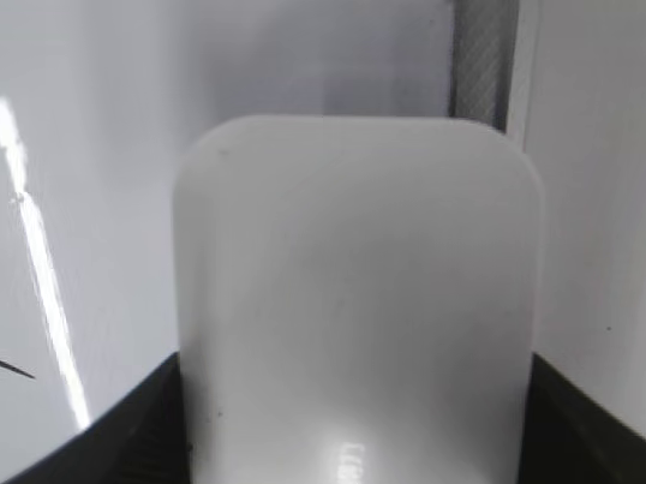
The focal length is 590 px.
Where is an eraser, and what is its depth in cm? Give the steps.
Location: (353, 338)
Opposite edges: (180, 346), (531, 346)
Size in the image = 531 − 180 = 351 px
True size ≈ 6.0 cm
Depth = focal length × true size ÷ size in the image = 590 × 6.0 ÷ 351 = 10.1 cm
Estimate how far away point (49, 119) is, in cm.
14.9
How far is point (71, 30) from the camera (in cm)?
14.0
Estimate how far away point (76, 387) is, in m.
0.182
